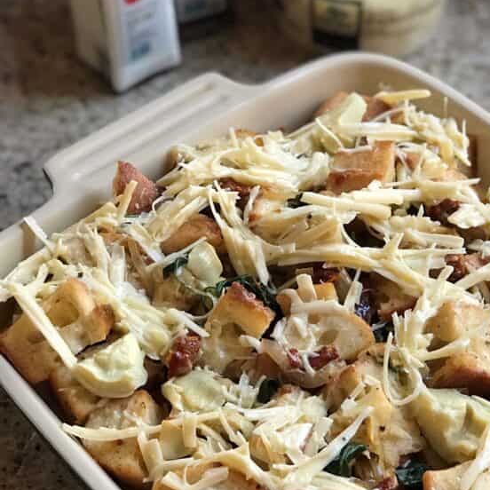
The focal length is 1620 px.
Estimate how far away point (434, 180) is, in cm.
65.0
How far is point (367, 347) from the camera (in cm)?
59.7
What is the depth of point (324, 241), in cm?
62.1
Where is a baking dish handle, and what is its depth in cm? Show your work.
Position in the image: (147, 127)
Edges: (49, 177), (253, 85)
Size in pixels = sqrt((253 - 49)^2 + (177 - 85)^2) = 224 px
Actual size ≈ 9.3 cm
Distance = focal length * actual size / size in pixels = 1620 * 9.3 / 224 = 67.3 cm
